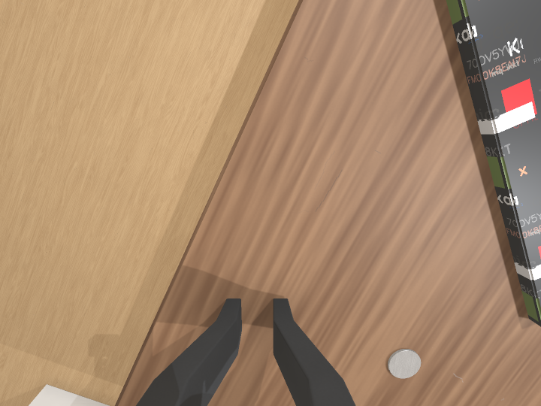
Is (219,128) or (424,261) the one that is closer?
(424,261)

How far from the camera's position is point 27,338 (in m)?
1.17

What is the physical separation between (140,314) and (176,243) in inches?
12.90

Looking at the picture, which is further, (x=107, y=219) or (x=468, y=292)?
(x=107, y=219)

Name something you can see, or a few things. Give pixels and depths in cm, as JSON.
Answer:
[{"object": "coin", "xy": [404, 363], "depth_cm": 19.0}]

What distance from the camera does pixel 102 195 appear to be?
1.06 metres

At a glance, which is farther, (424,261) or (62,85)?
(62,85)

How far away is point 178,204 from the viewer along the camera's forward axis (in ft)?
3.53

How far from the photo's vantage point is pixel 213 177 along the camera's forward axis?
3.478ft

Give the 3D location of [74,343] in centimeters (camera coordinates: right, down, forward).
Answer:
(-77.3, 55.4, 118.0)

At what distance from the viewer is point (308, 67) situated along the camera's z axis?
15.1 centimetres

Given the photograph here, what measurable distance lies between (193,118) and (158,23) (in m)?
0.30

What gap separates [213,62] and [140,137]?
1.156ft

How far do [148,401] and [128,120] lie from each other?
3.478ft

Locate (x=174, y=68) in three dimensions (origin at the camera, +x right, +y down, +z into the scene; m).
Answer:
(-0.312, -0.437, 0.978)

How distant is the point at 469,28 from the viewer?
14.1cm

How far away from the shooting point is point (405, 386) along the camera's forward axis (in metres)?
0.20

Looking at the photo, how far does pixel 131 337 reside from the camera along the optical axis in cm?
118.5
